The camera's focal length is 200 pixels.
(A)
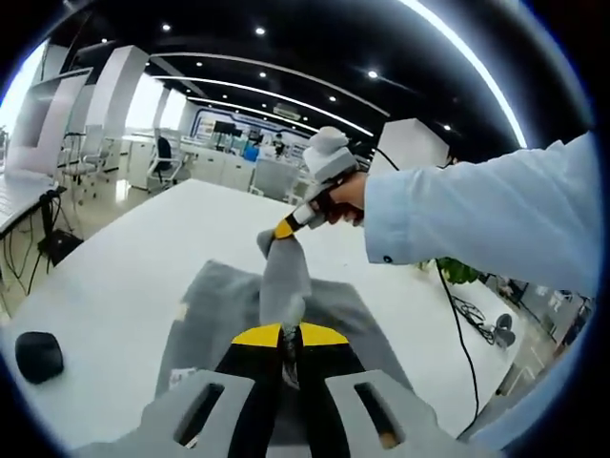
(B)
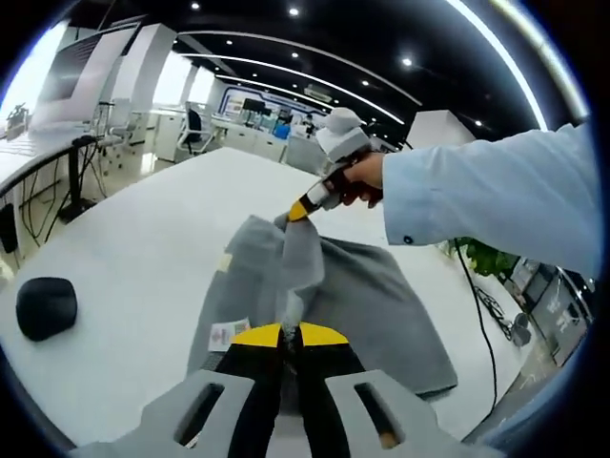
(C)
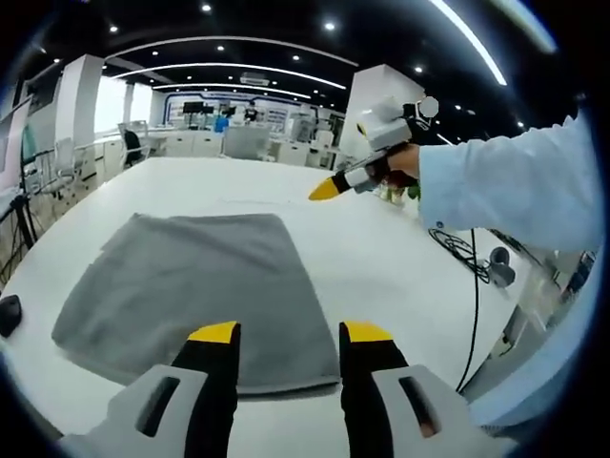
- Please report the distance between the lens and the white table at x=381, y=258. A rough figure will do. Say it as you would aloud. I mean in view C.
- Forty-one centimetres.
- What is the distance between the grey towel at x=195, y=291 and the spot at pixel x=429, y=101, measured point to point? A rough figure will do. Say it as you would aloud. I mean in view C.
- Two hundred twelve centimetres.
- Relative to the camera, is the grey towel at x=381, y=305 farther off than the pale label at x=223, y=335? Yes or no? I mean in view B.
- Yes.
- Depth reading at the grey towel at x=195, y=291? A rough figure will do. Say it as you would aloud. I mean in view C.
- Twenty-four centimetres.
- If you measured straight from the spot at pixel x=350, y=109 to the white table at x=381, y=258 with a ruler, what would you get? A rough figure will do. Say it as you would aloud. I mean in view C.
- Four hundred fourteen centimetres.
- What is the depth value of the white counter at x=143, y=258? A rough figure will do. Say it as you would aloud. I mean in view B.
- Twenty centimetres.
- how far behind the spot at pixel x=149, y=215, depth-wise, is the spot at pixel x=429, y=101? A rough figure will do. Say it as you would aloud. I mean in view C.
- Eighty-nine centimetres.
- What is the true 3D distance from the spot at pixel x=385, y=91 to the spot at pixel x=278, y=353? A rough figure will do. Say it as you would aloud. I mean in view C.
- Three hundred eighty-seven centimetres.
